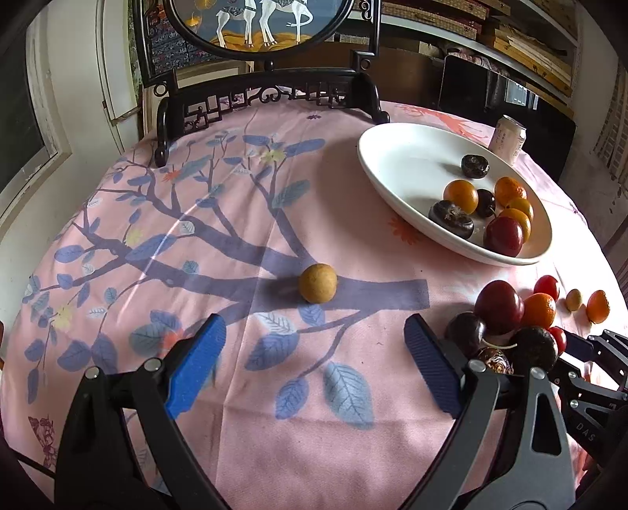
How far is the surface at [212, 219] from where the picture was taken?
Estimated at 20.9 cm.
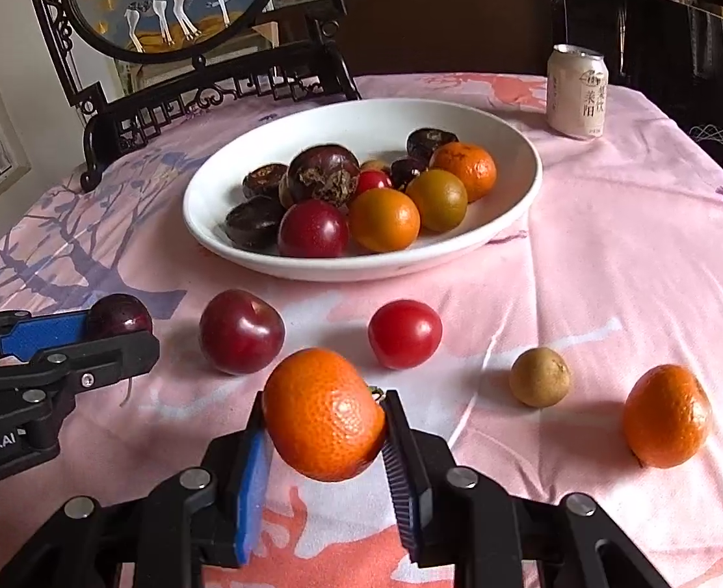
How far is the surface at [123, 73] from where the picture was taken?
Estimated at 119.4 cm.
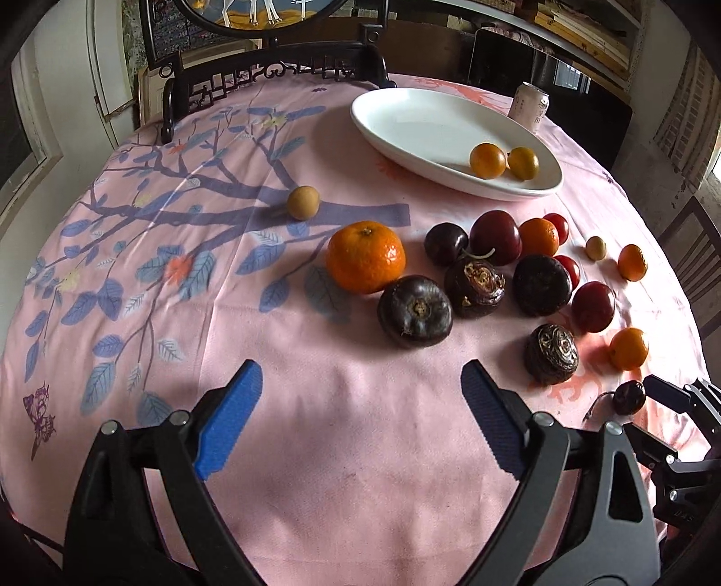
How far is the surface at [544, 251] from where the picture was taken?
Estimated at 17.3 cm.
